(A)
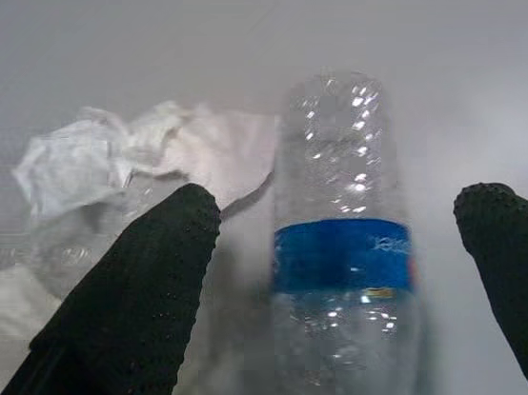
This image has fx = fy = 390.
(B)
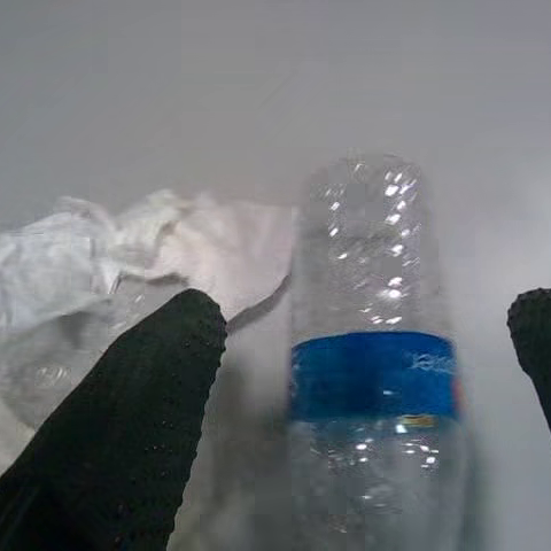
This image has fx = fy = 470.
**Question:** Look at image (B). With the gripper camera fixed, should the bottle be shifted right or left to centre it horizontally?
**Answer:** Left

